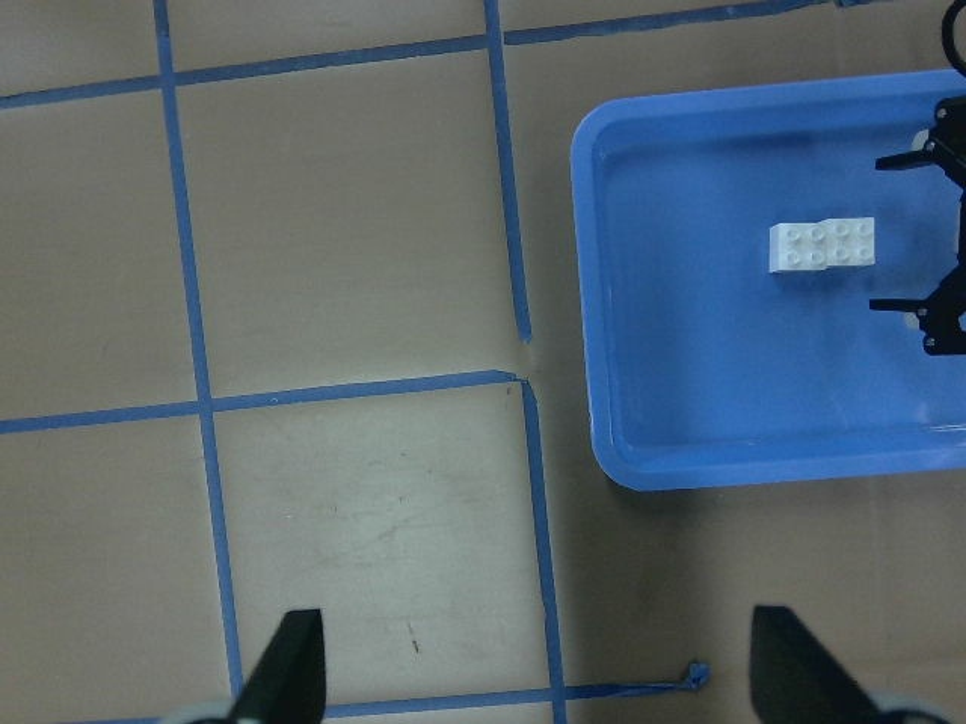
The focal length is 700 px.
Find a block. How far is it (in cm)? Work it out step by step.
Position in the image: (823, 248)
Edge pixels: (770, 247), (874, 242)
Size in the image = √((874 − 770)² + (247 − 242)²) = 104 px
Actual size ≈ 6.8 cm
Depth = focal length × actual size ÷ size in the image = 700 × 6.8 ÷ 104 = 45.8 cm
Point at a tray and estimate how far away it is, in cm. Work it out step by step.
Position in the image: (723, 379)
Edge pixels: (765, 86), (794, 480)
Size in the image = √((794 − 765)² + (480 − 86)²) = 395 px
Actual size ≈ 26.2 cm
Depth = focal length × actual size ÷ size in the image = 700 × 26.2 ÷ 395 = 46.4 cm
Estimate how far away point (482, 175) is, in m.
0.50
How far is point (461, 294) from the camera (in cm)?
50.8
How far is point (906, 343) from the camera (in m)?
0.49
